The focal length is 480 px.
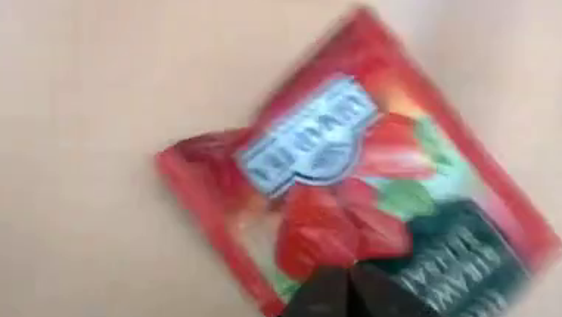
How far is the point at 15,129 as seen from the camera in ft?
0.382

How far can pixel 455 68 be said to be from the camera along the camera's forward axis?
124mm

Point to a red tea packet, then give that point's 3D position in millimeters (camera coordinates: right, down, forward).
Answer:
(362, 190), at (19, 8, 109)

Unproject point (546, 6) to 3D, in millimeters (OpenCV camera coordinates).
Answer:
(73, -42, 131)

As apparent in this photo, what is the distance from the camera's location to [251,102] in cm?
12.0

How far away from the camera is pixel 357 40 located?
0.123 metres

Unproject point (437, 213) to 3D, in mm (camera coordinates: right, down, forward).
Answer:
(36, 13, 108)

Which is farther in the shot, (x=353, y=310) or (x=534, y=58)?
(x=534, y=58)

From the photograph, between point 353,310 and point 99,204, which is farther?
point 99,204

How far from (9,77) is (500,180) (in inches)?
4.78

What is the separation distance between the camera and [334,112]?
116mm

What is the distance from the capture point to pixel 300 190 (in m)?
0.110

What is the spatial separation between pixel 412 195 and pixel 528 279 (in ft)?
0.108

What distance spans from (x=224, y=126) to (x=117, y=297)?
1.82 inches

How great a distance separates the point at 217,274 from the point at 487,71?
8.6cm

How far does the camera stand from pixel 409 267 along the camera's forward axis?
0.342ft

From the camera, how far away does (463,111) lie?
120 mm

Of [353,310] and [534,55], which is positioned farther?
[534,55]
